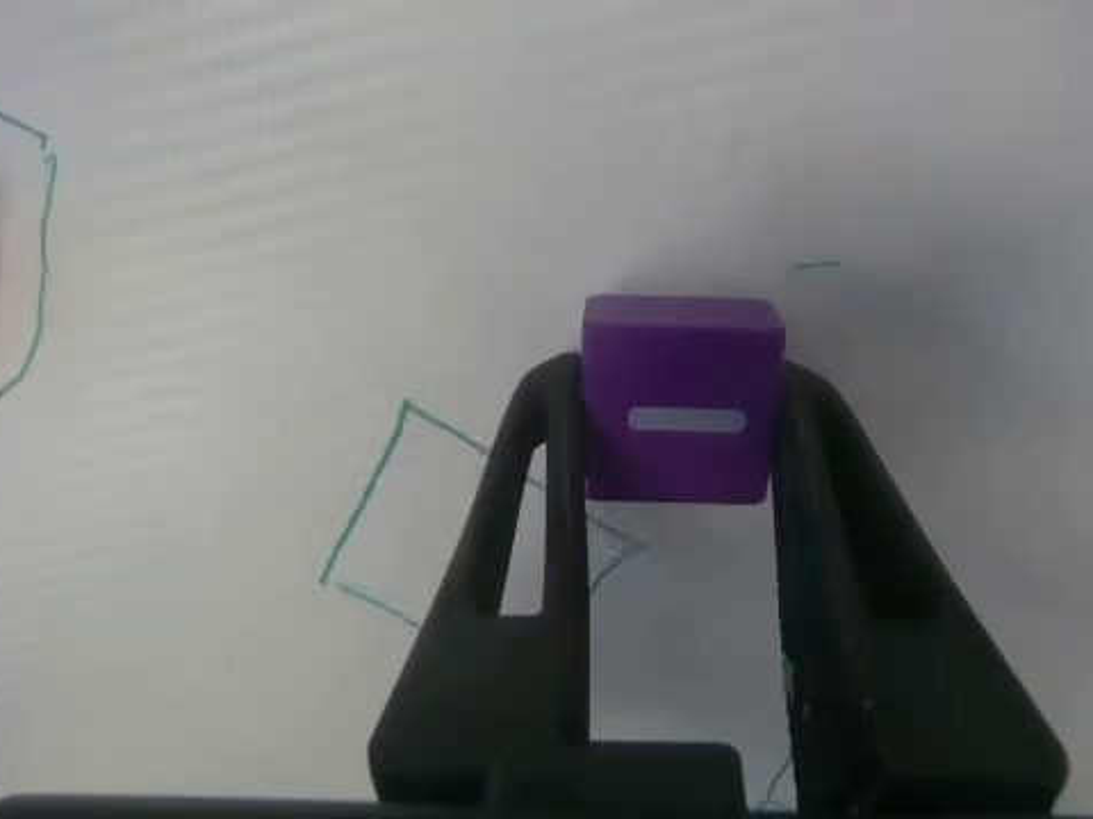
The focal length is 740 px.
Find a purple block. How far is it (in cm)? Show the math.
Pixel: (679, 353)
Endpoints: (679, 502), (685, 300)
Apparent size = √((685 − 679)² + (502 − 300)²) = 202 px
Actual size ≈ 3.2 cm
Distance from the camera = focal length × actual size ÷ apparent size = 740 × 3.2 ÷ 202 = 11.7 cm
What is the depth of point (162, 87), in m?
0.11
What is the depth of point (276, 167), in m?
0.12
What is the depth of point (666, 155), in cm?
11.6
